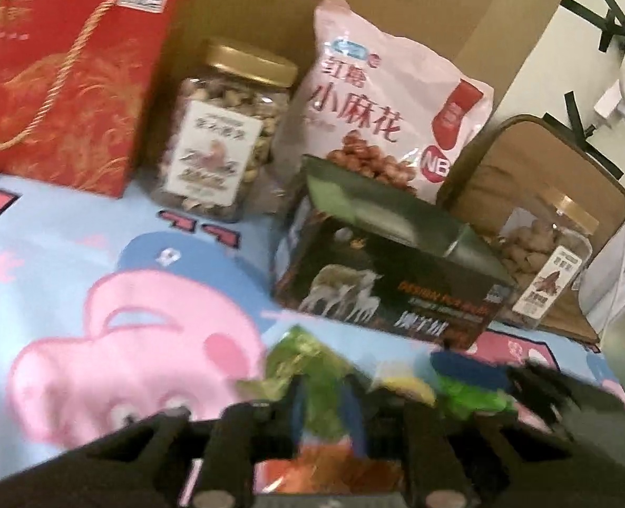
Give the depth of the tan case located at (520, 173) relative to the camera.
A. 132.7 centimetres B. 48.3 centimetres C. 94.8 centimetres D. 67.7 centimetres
B. 48.3 centimetres
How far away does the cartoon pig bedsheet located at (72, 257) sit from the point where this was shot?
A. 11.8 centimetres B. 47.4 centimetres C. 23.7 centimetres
C. 23.7 centimetres
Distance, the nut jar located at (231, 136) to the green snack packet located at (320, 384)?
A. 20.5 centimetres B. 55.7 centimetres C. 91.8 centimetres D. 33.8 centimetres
A. 20.5 centimetres
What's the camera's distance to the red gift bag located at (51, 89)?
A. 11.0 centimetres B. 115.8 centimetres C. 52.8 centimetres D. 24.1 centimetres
D. 24.1 centimetres
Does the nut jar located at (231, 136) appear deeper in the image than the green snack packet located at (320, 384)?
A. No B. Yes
B. Yes
